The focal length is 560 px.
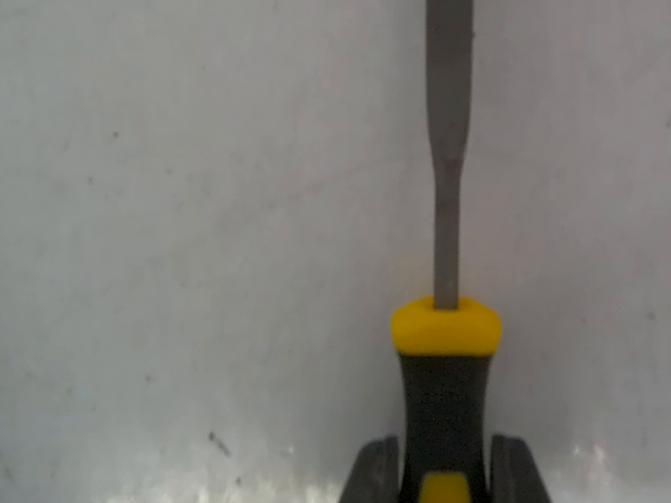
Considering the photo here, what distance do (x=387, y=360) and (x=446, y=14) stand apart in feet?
0.182

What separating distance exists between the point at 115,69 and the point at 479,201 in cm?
6.2

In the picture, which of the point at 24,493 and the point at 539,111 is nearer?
the point at 539,111

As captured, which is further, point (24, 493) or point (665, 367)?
point (24, 493)

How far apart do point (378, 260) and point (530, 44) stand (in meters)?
0.042

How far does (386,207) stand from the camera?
9.4 centimetres

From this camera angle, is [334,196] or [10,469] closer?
[334,196]

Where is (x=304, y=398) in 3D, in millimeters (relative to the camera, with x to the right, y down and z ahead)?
(-4, 23, 106)

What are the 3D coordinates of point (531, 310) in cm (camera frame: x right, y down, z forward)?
(3.4, 0.9, 9.5)

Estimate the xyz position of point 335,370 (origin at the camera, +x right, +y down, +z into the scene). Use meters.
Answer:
(0.001, 0.018, 0.103)

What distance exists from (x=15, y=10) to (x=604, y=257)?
102 mm

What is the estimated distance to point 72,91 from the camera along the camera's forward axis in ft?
0.318

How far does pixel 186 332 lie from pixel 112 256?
0.055ft

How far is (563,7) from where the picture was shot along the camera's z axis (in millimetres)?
80

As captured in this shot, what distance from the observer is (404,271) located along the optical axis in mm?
97

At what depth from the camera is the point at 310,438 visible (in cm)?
10.8

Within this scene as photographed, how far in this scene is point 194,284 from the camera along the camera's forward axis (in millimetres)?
102

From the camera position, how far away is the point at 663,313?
0.298 feet

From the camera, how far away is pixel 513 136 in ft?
0.287

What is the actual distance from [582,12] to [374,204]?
0.147 ft

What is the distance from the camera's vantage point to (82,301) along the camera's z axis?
106 mm
